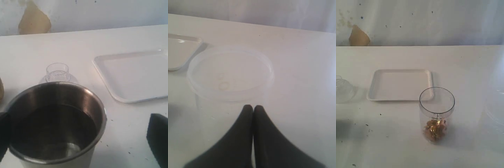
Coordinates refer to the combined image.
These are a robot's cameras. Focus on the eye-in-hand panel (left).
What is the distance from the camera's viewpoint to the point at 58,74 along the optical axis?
0.30m

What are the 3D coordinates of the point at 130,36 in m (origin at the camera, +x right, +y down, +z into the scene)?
(0.167, -0.169, 0.614)

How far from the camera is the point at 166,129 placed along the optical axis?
0.10 metres

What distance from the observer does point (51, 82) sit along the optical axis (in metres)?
0.17

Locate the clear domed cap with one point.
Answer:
(57, 73)

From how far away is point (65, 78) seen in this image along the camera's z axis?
0.30 metres

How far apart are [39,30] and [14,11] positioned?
0.10 metres

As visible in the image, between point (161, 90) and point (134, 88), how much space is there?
0.06 meters

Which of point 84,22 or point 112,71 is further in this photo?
point 84,22

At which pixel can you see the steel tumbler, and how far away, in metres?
[57,126], 0.195 metres

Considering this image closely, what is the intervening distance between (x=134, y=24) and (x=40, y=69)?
478 millimetres

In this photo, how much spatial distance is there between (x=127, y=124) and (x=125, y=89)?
0.09 m

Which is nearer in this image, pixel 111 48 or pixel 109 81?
pixel 109 81

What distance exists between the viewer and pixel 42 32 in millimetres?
628

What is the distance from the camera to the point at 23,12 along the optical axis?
57.0 cm

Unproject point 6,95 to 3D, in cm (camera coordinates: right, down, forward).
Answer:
(-15.2, 2.3, 33.5)

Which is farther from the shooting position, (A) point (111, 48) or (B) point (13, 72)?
(A) point (111, 48)

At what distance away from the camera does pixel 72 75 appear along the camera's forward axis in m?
0.40

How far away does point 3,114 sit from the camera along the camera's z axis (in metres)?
0.11
